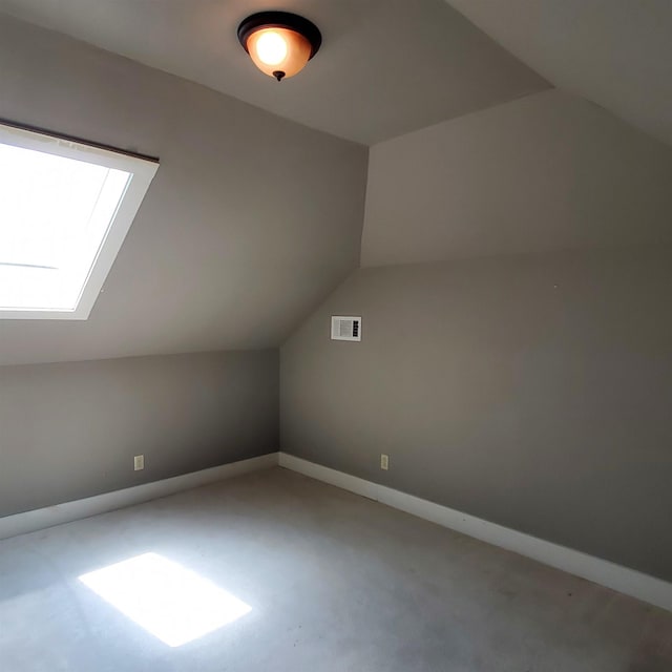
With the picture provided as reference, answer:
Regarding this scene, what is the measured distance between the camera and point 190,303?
10.9ft

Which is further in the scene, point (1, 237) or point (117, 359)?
point (117, 359)

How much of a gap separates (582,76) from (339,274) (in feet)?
7.53

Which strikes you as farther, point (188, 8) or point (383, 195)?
point (383, 195)

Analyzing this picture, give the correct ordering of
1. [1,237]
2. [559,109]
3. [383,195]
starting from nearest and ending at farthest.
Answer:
[559,109] → [1,237] → [383,195]

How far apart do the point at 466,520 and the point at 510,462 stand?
508 millimetres

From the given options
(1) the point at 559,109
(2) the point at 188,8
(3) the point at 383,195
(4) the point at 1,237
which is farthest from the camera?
(3) the point at 383,195

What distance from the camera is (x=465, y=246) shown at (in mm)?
3062

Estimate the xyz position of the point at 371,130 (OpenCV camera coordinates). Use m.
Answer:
(0.18, -1.03, 2.56)

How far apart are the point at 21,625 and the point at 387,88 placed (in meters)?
2.79

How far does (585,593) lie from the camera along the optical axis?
2.56 m

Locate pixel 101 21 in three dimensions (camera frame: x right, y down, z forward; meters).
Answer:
(-0.76, -1.02, 1.66)

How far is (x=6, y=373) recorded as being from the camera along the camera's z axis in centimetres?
306

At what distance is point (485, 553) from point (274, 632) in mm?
1342

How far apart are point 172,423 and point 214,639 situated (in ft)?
6.27

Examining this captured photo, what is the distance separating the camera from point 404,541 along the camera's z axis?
3113mm

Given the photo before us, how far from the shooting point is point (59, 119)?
6.42 feet

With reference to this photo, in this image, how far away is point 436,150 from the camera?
2.59m

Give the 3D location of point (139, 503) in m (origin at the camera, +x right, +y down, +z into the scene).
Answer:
(-1.39, 1.18, 3.63)

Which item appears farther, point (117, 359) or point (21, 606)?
point (117, 359)

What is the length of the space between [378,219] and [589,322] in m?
1.37

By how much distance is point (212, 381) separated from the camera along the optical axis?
4.07m

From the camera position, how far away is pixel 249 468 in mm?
4320
